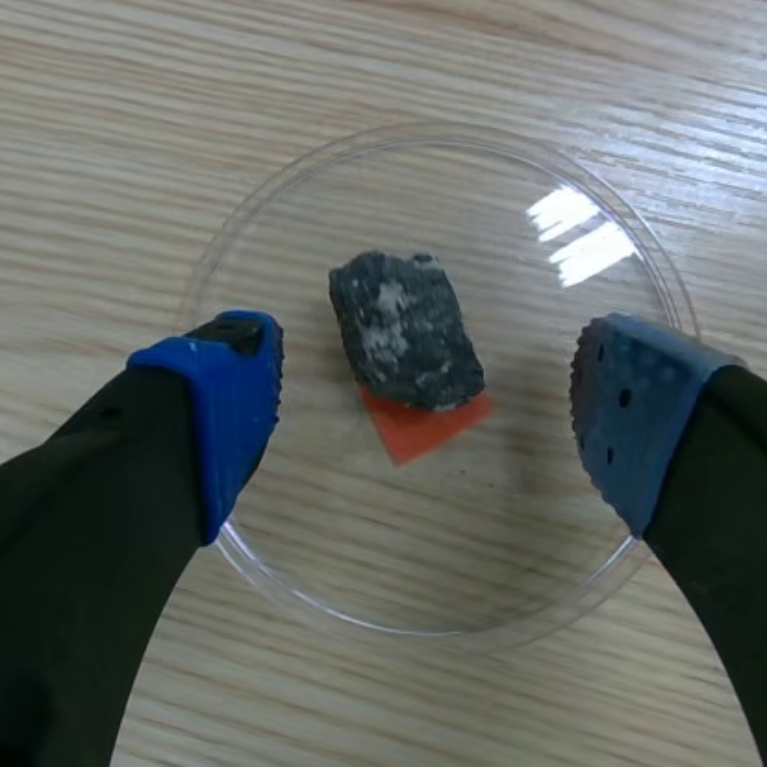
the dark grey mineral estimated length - 2.9 cm.
